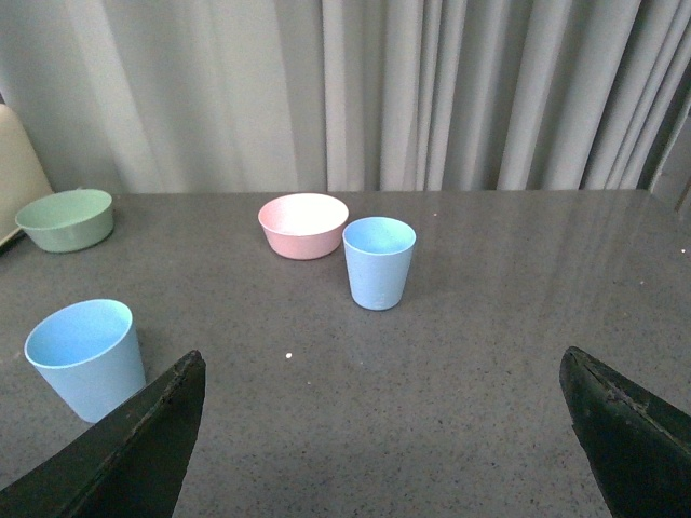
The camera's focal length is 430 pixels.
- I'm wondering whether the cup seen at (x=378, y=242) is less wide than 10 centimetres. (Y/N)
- Y
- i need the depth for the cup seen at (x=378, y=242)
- The depth is 496 millimetres.
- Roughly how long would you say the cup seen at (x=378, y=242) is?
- close to 105 millimetres
